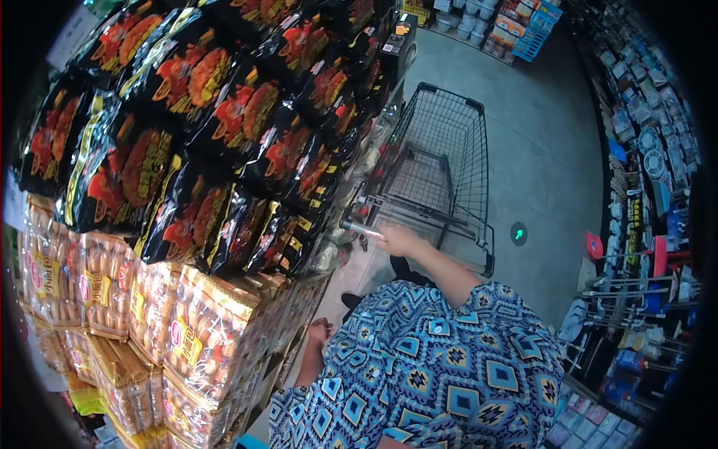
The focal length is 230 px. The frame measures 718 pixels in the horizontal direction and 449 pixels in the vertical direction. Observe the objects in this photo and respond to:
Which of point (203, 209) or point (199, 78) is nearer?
point (199, 78)

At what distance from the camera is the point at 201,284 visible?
14.93 inches

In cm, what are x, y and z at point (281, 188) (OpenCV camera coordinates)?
(-18.1, -8.6, 53.5)

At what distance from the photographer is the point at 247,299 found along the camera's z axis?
408mm

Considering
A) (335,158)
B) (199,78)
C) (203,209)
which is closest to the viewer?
(199,78)

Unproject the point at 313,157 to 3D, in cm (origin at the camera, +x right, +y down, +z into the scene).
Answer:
(-10.9, -17.2, 56.6)

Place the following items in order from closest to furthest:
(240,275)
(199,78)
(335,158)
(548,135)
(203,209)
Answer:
1. (199,78)
2. (203,209)
3. (240,275)
4. (335,158)
5. (548,135)

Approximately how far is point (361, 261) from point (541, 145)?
1841 millimetres

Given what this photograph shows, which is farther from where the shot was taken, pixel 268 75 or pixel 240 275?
pixel 240 275

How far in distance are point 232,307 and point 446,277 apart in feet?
1.50

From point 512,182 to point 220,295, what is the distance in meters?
1.87

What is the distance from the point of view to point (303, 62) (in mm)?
386

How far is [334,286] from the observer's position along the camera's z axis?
4.738 feet

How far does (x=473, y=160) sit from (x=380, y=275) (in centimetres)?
90.3

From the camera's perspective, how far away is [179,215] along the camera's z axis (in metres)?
0.28

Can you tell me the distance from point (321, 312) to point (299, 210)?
95.4 cm

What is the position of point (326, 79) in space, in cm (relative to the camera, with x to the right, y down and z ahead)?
(-7.2, -34.4, 46.9)

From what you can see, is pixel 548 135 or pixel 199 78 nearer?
pixel 199 78

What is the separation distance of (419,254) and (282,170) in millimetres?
361

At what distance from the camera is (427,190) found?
1.10 meters

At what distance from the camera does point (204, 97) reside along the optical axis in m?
0.27

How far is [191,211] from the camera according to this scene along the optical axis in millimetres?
303

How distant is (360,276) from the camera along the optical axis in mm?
1438
